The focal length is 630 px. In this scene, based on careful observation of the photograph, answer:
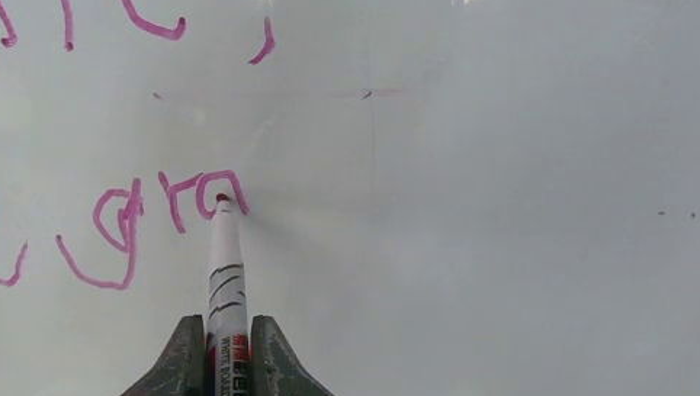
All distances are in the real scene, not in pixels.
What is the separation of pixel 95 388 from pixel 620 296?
203 mm

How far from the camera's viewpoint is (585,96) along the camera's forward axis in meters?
0.180

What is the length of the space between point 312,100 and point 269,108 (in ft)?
0.042

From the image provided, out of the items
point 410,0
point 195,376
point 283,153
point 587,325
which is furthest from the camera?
point 587,325

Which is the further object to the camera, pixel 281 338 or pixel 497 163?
pixel 497 163

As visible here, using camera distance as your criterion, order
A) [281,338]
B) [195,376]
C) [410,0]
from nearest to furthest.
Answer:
[195,376] < [281,338] < [410,0]

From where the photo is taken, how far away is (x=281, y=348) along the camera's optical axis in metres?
0.112

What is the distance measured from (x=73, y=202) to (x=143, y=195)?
1.01 inches

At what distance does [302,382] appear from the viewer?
0.319 feet

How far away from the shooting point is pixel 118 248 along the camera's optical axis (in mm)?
211

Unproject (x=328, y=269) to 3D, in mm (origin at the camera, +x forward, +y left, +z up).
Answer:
(213, 8, -24)

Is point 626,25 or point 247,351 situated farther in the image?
point 626,25

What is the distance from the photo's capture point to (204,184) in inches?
7.75

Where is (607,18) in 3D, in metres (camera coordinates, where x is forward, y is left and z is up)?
(0.169, -0.062, 0.044)

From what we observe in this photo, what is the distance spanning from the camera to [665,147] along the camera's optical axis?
18.8 cm

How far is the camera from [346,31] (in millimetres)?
171

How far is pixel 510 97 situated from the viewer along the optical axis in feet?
0.592

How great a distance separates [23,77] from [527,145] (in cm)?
14.9

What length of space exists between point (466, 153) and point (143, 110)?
0.315ft

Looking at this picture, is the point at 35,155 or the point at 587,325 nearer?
the point at 35,155

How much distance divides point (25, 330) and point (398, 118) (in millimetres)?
169

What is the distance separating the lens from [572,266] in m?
0.210

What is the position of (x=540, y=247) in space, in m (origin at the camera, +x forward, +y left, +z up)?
(0.206, -0.058, -0.016)
